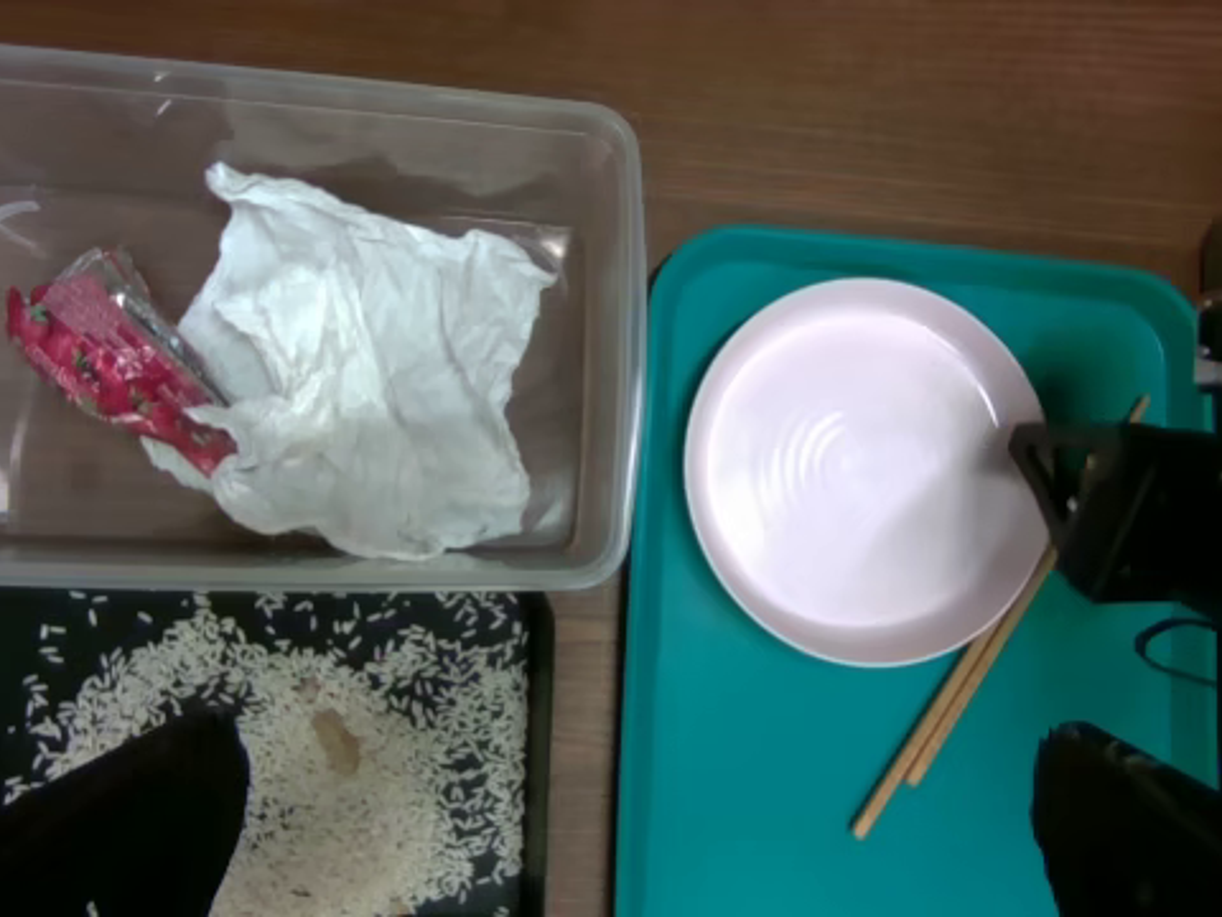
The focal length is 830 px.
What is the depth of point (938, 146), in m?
0.449
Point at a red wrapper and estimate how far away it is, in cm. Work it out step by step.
Pixel: (100, 345)
Endpoints: (77, 403), (176, 336)
Apparent size = √((176 − 77)² + (403 − 336)²) = 120 px
Real size ≈ 4.8 cm
Distance from the camera = focal length × real size ÷ apparent size = 830 × 4.8 ÷ 120 = 33.2 cm
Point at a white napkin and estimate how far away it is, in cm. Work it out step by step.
Pixel: (355, 327)
Endpoints: (182, 333), (501, 410)
Apparent size = √((501 − 182)² + (410 − 333)²) = 328 px
Real size ≈ 14.6 cm
Distance from the camera = focal length × real size ÷ apparent size = 830 × 14.6 ÷ 328 = 36.9 cm
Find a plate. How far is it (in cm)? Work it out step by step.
Pixel: (871, 531)
Endpoints: (855, 278), (872, 665)
Apparent size = √((872 − 855)² + (665 − 278)²) = 387 px
Real size ≈ 18.8 cm
Distance from the camera = focal length × real size ÷ apparent size = 830 × 18.8 ÷ 387 = 40.3 cm
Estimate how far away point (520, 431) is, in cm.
40.0
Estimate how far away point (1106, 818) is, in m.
0.082
